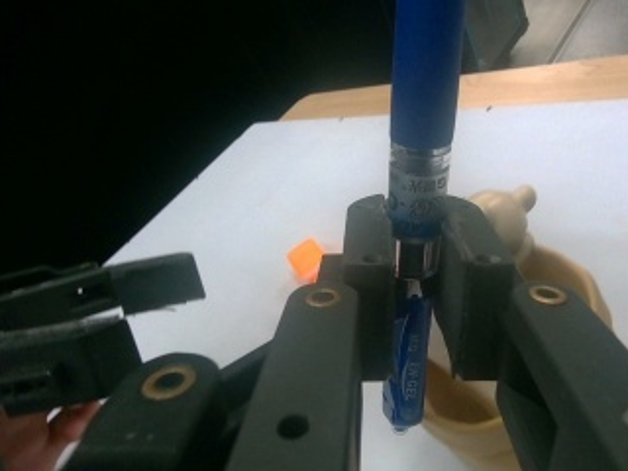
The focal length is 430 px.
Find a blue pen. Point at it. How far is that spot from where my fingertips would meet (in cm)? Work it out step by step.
Where the fingertips would meet: at (413, 260), depth ≈ 11.2 cm
Blue pen: at (418, 44), depth ≈ 6.9 cm
Ahead = object depth - fingertip depth = 6.9 - 11.2 = -4.3 cm
Right of the fingertips ≈ -0.3 cm
Down from the fingertips ≈ -3.7 cm
Distance = √(ahead² + right² + down²) = √((-4.3)² + (-0.3)² + (-3.7)²) = 5.7 cm
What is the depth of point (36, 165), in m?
0.769
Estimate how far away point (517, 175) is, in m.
0.309
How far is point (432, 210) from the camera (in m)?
0.082
